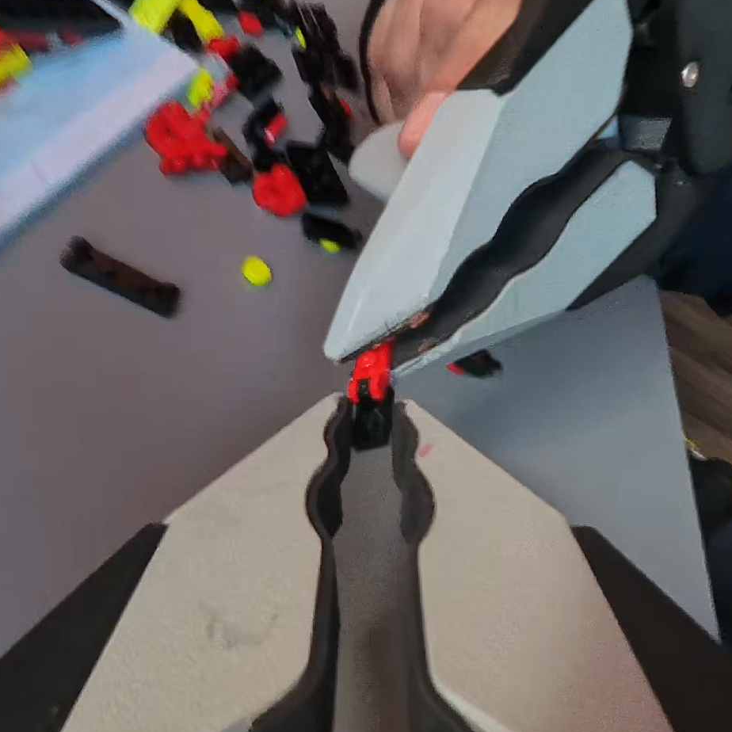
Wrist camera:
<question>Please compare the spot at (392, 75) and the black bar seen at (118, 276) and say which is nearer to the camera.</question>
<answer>the black bar seen at (118, 276)</answer>
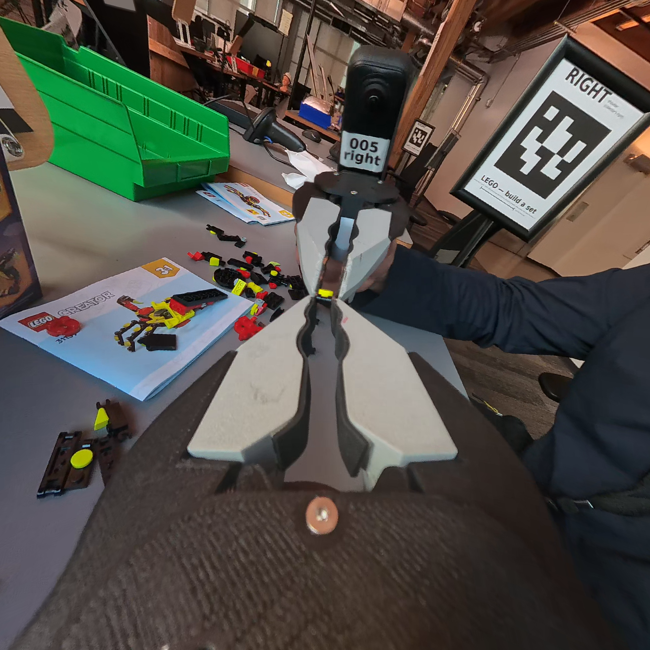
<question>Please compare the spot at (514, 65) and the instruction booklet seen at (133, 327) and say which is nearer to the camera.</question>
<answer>the instruction booklet seen at (133, 327)</answer>
